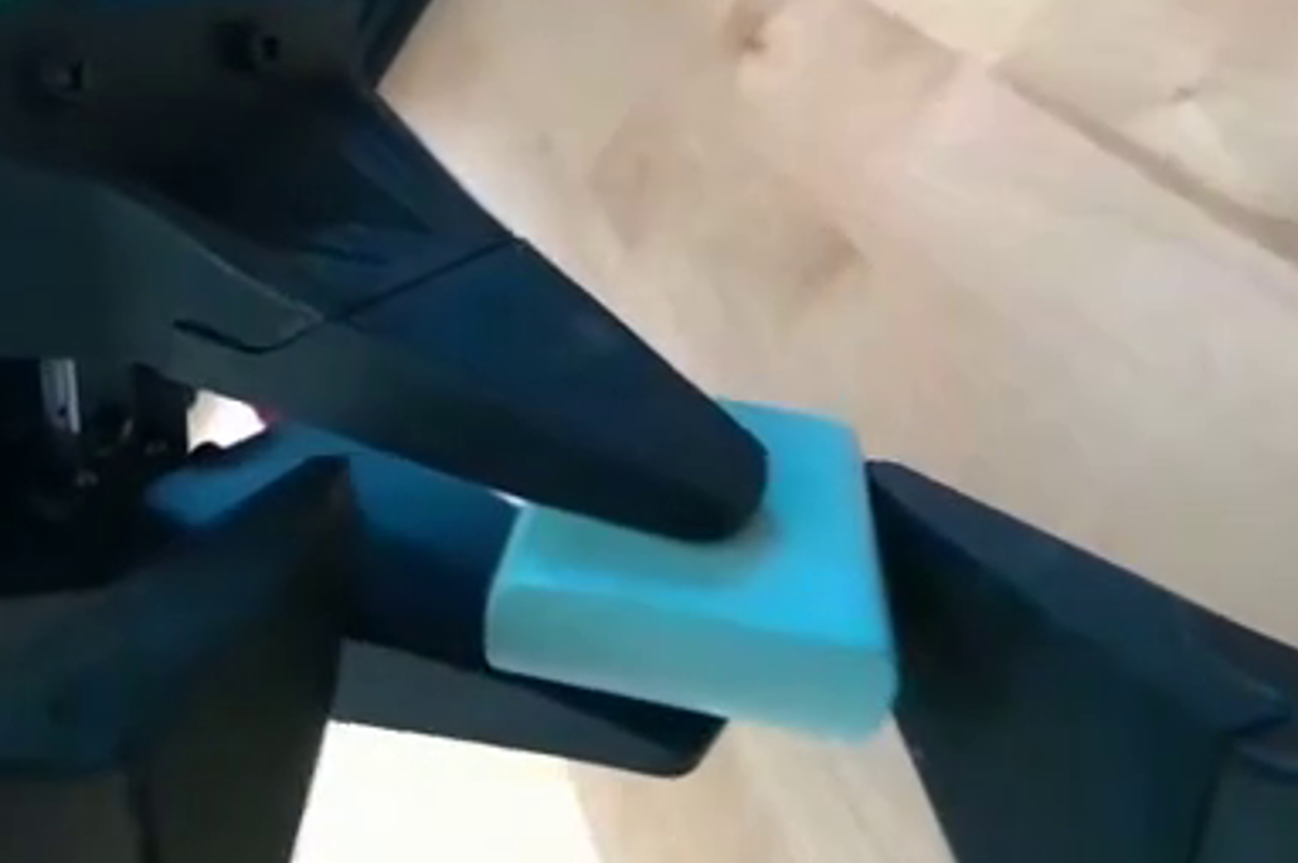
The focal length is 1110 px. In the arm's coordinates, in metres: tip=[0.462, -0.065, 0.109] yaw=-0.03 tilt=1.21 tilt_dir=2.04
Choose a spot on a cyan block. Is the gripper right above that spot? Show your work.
Cyan block: pixel (735, 630)
Spot straight below the gripper: (623, 509)
Offset right in the image: about 0.020 m
Offset up in the image: about -0.019 m
Image right, in the arm's axes = (cos(yaw), sin(yaw)) = (cos(-0.03), sin(-0.03)) = (1.000, -0.030)
Image up, in the arm's axes = (-sin(yaw), cos(yaw)) = (0.030, 1.000)
Move = offset right * image right + offset up * image up = 0.020 * (1.000, -0.030) + (-0.019) * (0.030, 1.000) = (0.019, -0.020) m
Goal = tip + move = (0.462, -0.065) + (0.019, -0.020) = (0.481, -0.085) m
Length of the move = sqrt(0.019^2 + (-0.020)^2) = 0.028 m
Lined up (within 0.02 m)? 0.028 >= 0.02, so no
